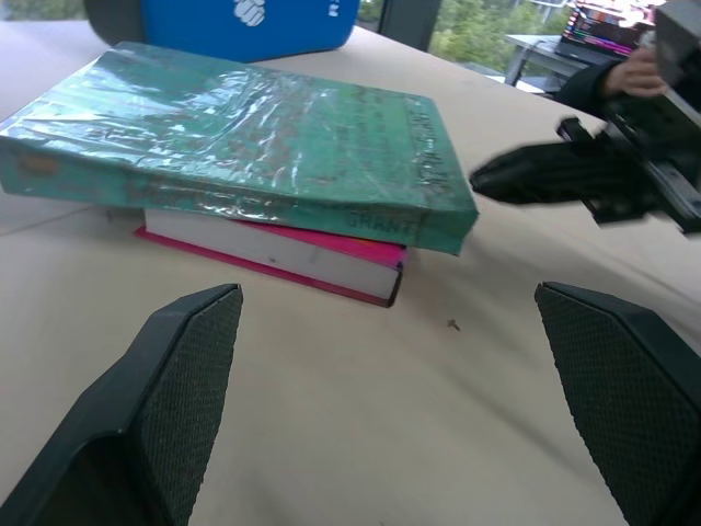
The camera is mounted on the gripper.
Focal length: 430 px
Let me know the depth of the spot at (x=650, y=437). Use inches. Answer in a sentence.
The z-distance from the camera to the spot at (x=650, y=437) is 2.6 inches.

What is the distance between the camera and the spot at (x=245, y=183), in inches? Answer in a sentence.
From the viewpoint of this photo, the spot at (x=245, y=183) is 8.1 inches away.

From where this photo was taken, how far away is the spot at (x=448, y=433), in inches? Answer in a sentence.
In this image, the depth of the spot at (x=448, y=433) is roughly 6.8 inches.

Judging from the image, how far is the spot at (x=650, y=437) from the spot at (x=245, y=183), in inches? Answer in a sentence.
Measured point to point, the spot at (x=650, y=437) and the spot at (x=245, y=183) are 7.1 inches apart.

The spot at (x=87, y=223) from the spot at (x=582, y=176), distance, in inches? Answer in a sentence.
The direct distance between the spot at (x=87, y=223) and the spot at (x=582, y=176) works out to 10.6 inches.

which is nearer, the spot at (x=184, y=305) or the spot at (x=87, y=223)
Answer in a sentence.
Looking at the spot at (x=184, y=305) and the spot at (x=87, y=223), the camera sits closer to the spot at (x=184, y=305).

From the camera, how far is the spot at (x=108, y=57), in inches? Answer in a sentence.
Seen from the camera, the spot at (x=108, y=57) lies at a depth of 11.1 inches.

